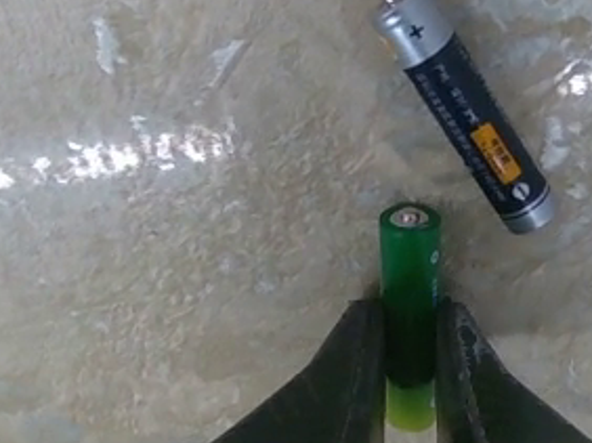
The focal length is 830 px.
Determine whether point [584, 200] is positioned at a distance of less than 30 centimetres from the camera.
Answer: Yes.
Compute the depth of point [124, 320] in camera coordinates. (in centimeters)
Answer: Depth: 16.0 centimetres.
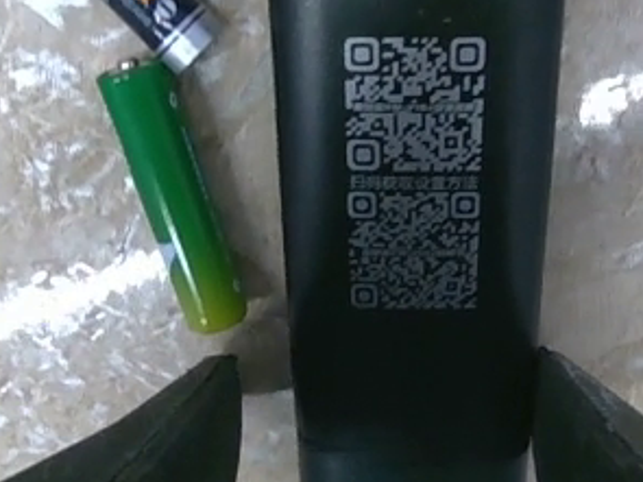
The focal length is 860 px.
Determine whether point [40, 426] is positioned at a distance of less than 6.4 centimetres from the camera.
Answer: No.
Compute the depth of point [532, 395] in camera coordinates. (in centimeters)
Answer: Depth: 13.7 centimetres.
